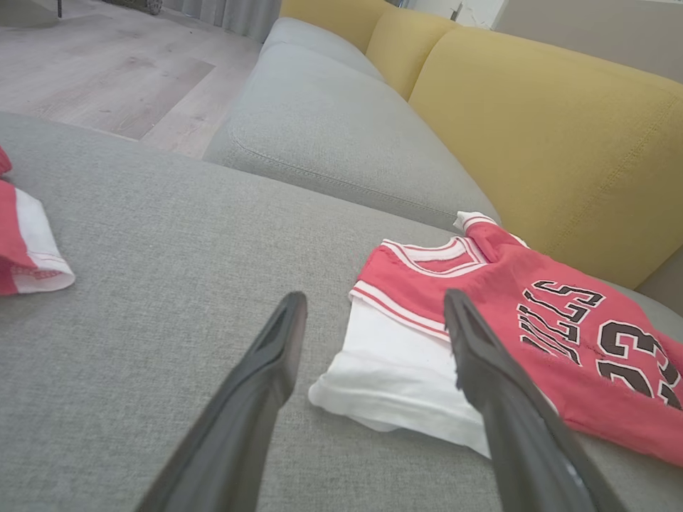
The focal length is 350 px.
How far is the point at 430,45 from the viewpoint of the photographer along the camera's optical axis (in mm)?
1438

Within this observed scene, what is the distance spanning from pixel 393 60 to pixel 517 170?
1.33 meters

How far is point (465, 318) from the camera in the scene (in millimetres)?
89

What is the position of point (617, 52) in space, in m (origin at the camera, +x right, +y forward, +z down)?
(0.784, 0.916, -0.586)

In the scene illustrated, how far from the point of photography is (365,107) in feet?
2.79

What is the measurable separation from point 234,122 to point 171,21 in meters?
2.74

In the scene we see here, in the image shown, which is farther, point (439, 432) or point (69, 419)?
point (439, 432)

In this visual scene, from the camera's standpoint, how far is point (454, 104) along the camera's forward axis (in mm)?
1085

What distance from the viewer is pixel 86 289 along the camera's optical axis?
194 millimetres

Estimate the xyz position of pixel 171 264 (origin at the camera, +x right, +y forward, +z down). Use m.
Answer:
(-0.107, 0.228, 0.005)

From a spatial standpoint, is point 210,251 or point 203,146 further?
point 203,146

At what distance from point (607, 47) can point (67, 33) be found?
7.223 ft

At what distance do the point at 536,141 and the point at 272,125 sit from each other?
533mm

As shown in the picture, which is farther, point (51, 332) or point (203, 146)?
point (203, 146)

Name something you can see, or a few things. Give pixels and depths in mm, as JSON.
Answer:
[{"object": "yellow backrest", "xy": [558, 129], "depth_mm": 652}, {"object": "grey seat cushion", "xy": [166, 249], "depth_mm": 237}]

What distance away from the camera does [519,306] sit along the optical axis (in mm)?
313

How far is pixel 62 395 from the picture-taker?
15.0 cm

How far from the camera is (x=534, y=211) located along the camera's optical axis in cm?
66.3
